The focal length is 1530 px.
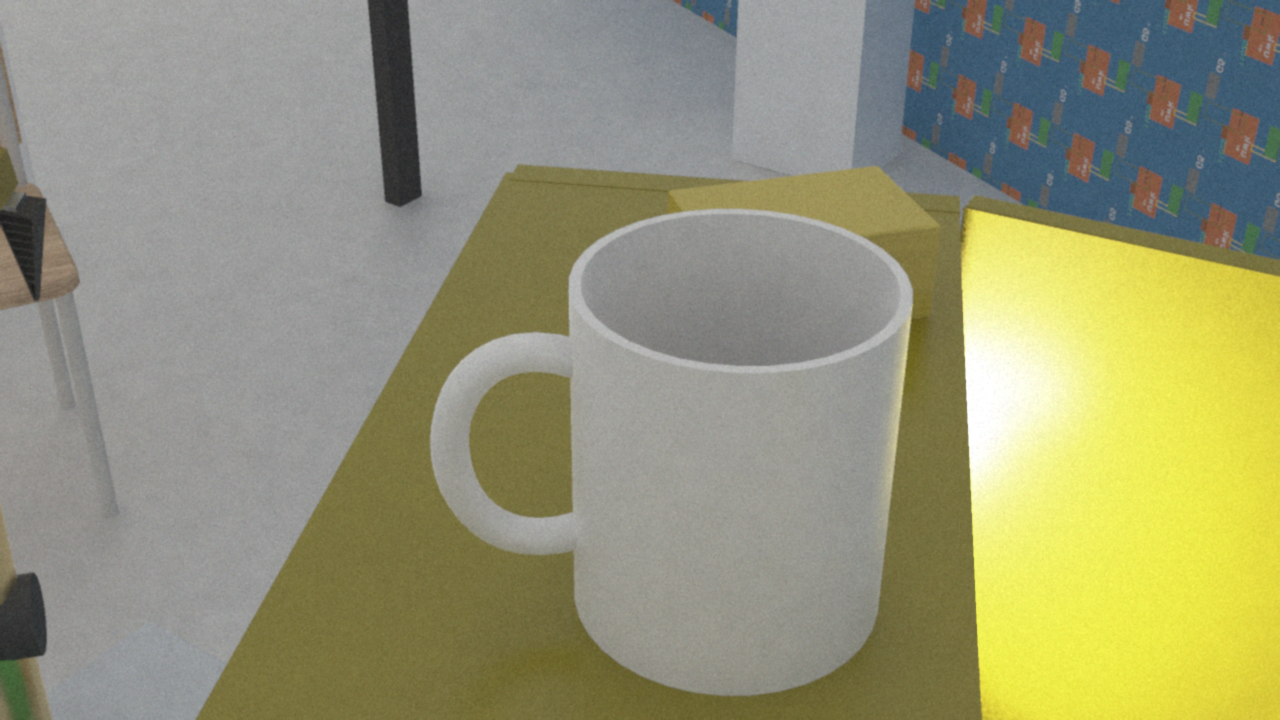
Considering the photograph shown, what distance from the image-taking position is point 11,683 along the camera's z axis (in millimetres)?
1120

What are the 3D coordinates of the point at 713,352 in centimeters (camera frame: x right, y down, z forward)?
(2.1, -0.2, 44.0)

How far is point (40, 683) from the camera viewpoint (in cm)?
114.8

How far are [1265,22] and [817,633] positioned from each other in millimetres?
2894

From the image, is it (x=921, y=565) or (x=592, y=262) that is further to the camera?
(x=921, y=565)

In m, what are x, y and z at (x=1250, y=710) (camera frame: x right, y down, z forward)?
(0.278, 0.160, 0.699)

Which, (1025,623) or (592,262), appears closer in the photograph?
(592,262)

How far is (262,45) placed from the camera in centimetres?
462.1

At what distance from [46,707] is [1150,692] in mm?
824

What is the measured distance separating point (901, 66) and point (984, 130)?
0.258m

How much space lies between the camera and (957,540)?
45.4 centimetres

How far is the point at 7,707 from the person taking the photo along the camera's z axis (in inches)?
44.41

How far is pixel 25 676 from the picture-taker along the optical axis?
1.127 m

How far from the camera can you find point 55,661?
2.308 m

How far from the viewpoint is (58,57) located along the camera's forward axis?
14.831 ft

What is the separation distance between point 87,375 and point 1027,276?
82.96 inches

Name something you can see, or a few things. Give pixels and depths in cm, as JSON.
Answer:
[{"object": "mug", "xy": [713, 461], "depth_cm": 36.0}]

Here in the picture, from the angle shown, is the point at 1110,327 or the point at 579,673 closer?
the point at 579,673
